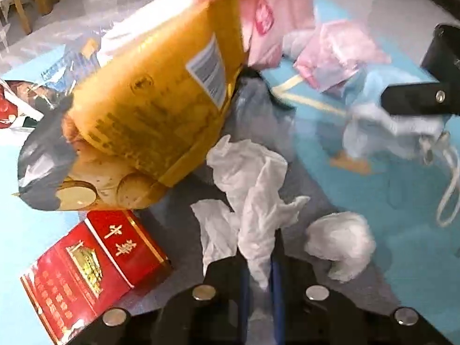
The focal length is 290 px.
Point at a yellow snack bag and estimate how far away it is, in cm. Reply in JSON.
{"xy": [157, 108], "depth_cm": 11.0}
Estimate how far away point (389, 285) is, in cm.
16.5
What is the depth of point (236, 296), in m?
0.079
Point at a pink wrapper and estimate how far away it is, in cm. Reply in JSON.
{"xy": [270, 1], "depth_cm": 10.7}
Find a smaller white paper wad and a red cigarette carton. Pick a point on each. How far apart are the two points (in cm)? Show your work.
Smaller white paper wad: pixel (340, 239), depth ≈ 15.5 cm
Red cigarette carton: pixel (97, 267), depth ≈ 13.9 cm
Offset across the image ≈ 14.0 cm
Depth offset = 15.5 - 13.9 = 1.6 cm
Total distance = √(offset across the image² + depth offset²) = √(14.0² + 1.6²) = 14.1 cm
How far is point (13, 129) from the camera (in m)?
0.155
